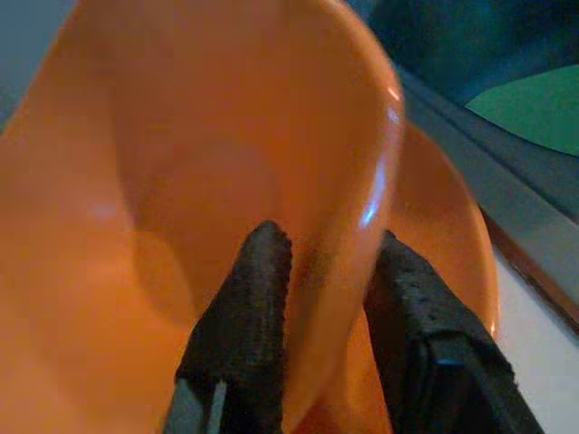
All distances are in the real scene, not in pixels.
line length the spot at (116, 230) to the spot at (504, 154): 19.5 cm
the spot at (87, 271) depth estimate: 19.3 cm
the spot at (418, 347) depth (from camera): 6.2 cm
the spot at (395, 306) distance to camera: 6.9 cm
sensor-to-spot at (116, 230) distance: 20.3 cm
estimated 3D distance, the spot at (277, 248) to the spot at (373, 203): 2.3 cm
